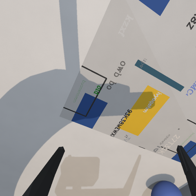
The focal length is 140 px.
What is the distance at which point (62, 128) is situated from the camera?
213mm

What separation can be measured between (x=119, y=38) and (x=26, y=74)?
11.1 cm

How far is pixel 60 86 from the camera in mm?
180

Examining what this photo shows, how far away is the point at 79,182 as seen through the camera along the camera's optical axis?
27.7 centimetres

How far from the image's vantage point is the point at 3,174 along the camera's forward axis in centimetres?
27.9

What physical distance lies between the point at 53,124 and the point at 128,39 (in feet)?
0.492

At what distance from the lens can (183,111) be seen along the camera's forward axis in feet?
0.573

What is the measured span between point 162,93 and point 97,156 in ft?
0.481

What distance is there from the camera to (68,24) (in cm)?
14.5

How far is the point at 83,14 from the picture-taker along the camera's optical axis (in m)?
0.138

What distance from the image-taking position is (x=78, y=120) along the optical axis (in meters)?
0.203

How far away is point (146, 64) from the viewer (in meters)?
0.151

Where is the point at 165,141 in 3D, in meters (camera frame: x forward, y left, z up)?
(0.205, -0.106, -0.069)

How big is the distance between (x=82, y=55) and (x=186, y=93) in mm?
134

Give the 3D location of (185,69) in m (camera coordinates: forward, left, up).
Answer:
(0.147, -0.102, 0.034)

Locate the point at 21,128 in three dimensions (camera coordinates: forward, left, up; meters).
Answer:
(0.221, 0.102, -0.042)
